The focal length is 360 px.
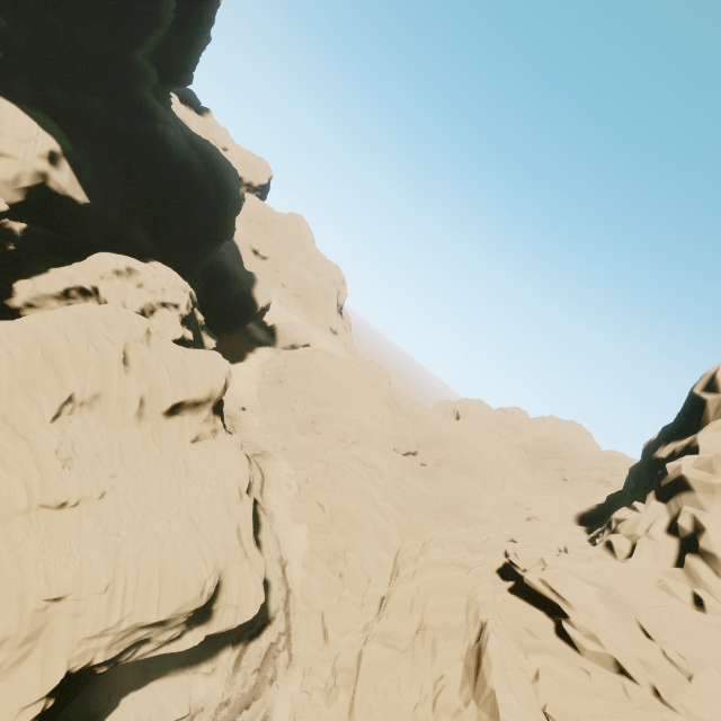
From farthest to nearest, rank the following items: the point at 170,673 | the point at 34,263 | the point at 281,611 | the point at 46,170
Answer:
the point at 34,263 > the point at 46,170 > the point at 281,611 > the point at 170,673

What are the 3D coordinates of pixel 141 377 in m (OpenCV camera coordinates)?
(-15.39, 1.23, 25.31)

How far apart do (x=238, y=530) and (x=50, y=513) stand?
11.8 meters

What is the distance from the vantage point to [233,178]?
202ft

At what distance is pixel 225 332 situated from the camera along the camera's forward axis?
227 ft

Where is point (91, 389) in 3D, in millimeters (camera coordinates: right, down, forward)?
(-16176, 1729, 21703)

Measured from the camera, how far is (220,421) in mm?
32000

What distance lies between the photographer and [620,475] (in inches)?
1713

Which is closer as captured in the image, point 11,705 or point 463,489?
point 11,705

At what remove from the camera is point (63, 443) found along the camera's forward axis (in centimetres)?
1852

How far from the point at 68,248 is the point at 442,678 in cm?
5246

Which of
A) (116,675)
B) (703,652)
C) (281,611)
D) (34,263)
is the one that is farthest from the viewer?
(34,263)

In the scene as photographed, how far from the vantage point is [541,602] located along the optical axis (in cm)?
1530

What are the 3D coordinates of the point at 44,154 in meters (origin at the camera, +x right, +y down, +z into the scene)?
(-30.32, -19.73, 34.59)

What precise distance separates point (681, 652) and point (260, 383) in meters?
57.1

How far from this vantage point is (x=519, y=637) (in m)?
14.8

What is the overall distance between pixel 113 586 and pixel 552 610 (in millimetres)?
19231

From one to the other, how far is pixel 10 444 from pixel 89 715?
14273 millimetres

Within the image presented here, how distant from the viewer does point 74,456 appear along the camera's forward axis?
18562 mm

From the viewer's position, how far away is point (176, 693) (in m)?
20.8

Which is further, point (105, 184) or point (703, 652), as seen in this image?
point (105, 184)

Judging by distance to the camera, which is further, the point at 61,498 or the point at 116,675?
the point at 116,675

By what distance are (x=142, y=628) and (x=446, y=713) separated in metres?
14.5
